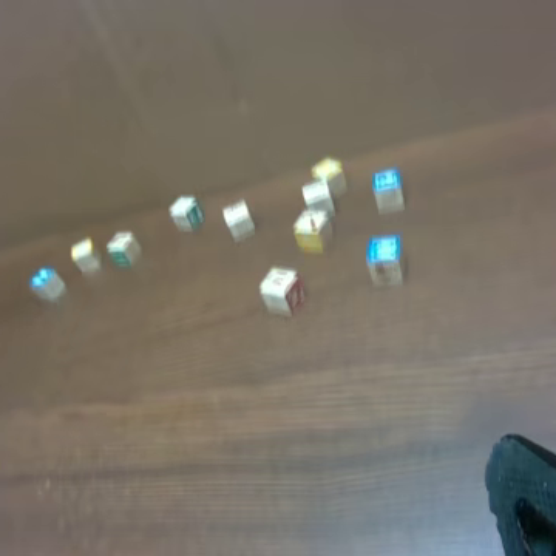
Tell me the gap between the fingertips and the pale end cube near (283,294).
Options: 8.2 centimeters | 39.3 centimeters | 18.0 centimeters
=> 39.3 centimeters
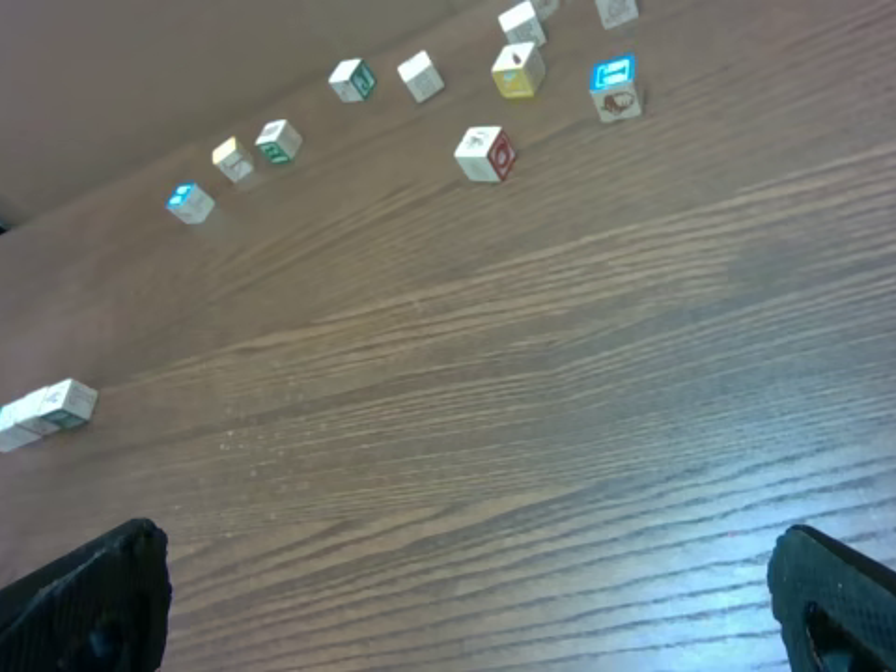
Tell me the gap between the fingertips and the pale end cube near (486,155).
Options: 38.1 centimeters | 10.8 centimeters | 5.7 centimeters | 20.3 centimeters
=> 38.1 centimeters
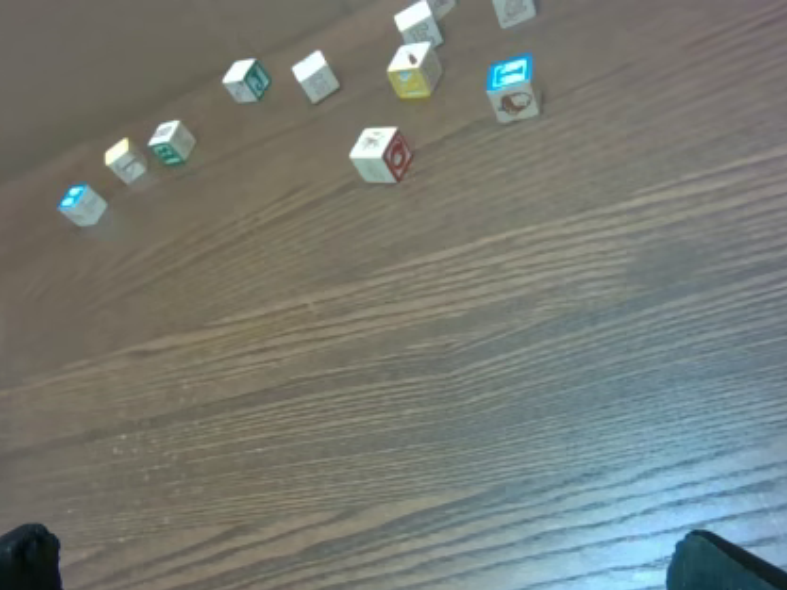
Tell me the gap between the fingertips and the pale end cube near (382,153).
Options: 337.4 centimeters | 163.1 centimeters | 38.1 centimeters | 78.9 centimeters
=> 38.1 centimeters
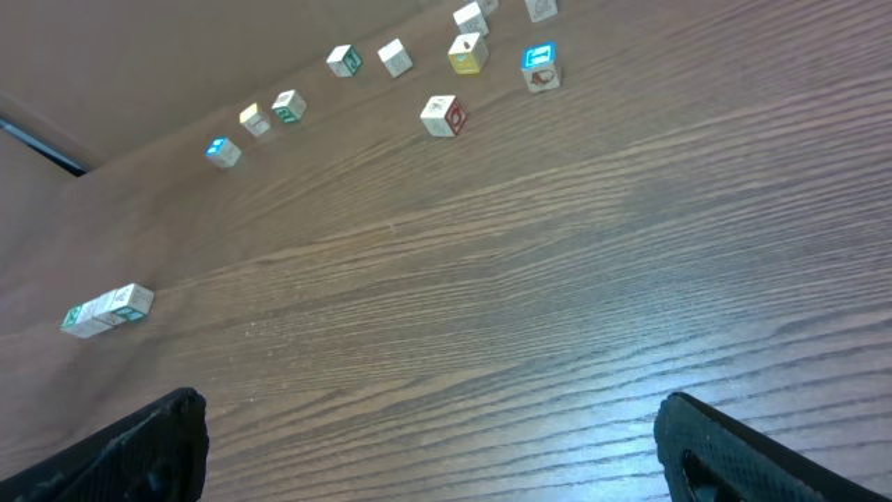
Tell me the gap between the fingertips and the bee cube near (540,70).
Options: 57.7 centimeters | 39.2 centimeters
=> 39.2 centimeters
